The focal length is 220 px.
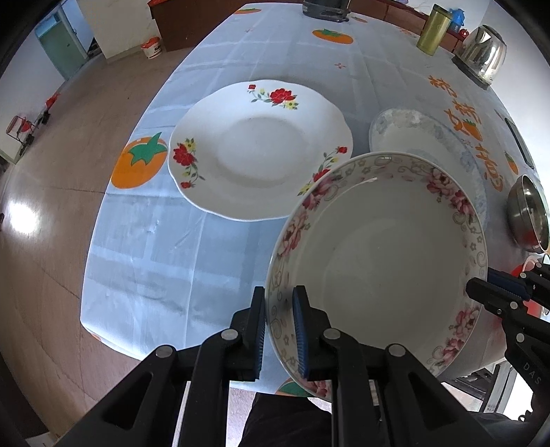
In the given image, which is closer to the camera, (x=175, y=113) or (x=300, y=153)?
(x=300, y=153)

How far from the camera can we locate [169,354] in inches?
2.39

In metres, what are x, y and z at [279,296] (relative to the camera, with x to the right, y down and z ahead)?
(0.003, 0.042, 0.118)

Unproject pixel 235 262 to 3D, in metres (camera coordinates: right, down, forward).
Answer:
(-0.035, 0.033, 0.181)

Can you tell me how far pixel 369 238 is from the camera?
0.460ft

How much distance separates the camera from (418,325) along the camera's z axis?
0.130 m

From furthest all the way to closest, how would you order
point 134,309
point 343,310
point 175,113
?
1. point 175,113
2. point 134,309
3. point 343,310

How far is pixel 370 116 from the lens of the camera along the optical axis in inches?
9.25

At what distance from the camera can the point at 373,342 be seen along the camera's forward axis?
0.130m

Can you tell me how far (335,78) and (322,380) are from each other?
34.9 centimetres

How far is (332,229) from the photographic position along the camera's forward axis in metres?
0.136

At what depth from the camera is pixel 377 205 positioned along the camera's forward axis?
5.48 inches

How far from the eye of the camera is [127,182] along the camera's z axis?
8.40 inches

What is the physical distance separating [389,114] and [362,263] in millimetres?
182

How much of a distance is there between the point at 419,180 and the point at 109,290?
1.000 feet

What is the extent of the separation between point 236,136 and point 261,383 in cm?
24.6

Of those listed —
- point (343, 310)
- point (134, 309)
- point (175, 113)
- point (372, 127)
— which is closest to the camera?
point (343, 310)

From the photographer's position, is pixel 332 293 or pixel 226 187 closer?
pixel 332 293

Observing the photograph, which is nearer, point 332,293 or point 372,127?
point 332,293

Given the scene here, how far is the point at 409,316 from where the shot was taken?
133mm

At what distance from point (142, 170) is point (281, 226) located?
182 millimetres

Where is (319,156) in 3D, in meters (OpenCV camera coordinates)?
(0.043, -0.066, 0.199)

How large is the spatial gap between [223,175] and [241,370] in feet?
0.578
